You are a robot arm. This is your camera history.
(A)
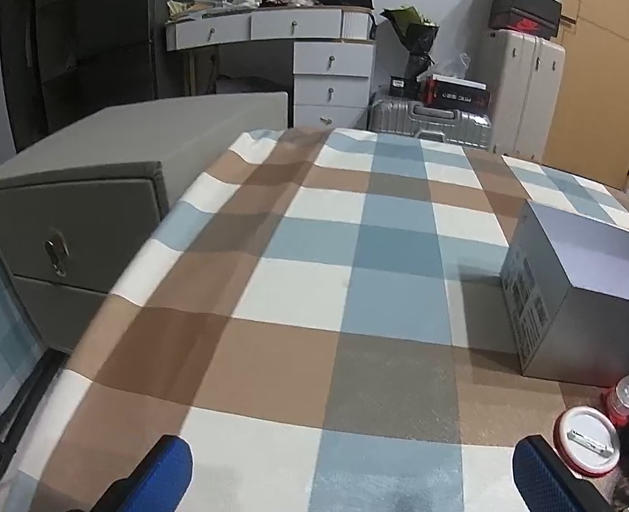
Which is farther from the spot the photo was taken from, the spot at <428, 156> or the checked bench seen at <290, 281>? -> Farther: the spot at <428, 156>
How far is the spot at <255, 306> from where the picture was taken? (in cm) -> It's about 22.4 centimetres away.
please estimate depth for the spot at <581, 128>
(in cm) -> Looks like 179.4 centimetres.
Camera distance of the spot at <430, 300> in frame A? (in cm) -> About 23.0 centimetres from the camera.
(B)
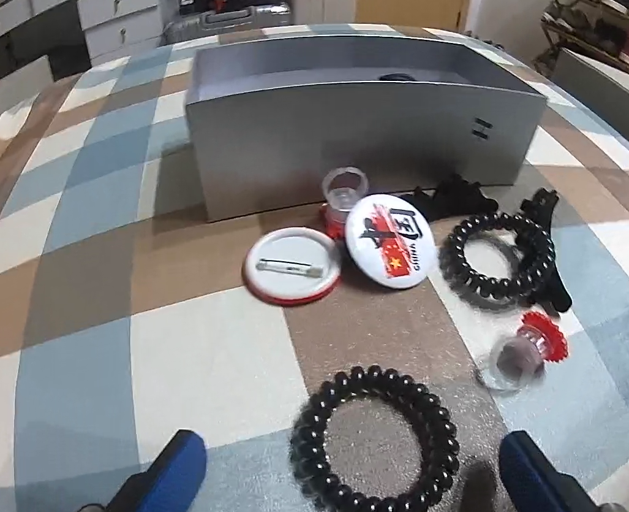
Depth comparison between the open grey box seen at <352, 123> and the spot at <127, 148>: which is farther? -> The spot at <127, 148> sits farther back.
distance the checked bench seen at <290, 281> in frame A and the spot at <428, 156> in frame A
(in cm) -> They're about 32.7 centimetres apart.
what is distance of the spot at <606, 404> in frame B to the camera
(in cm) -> I'd say 11.4 centimetres.
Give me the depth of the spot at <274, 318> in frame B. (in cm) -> About 14.5 centimetres from the camera.
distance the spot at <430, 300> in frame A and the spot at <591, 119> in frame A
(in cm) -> Just about 236.9 centimetres.
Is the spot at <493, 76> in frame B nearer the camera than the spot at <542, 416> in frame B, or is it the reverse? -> The spot at <542, 416> in frame B is closest.
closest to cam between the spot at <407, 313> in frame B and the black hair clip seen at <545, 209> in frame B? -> Looks like the spot at <407, 313> in frame B.
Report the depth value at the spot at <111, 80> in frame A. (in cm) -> The camera is 164.7 centimetres from the spot at <111, 80> in frame A.
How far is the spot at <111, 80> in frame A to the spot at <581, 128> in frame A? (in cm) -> It's about 264.5 centimetres.
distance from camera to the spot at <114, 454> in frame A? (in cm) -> About 13.9 centimetres.
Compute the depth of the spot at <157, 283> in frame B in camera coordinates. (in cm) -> Somewhere near 15.9 centimetres.
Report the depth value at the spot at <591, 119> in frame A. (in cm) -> Depth: 174.5 centimetres.
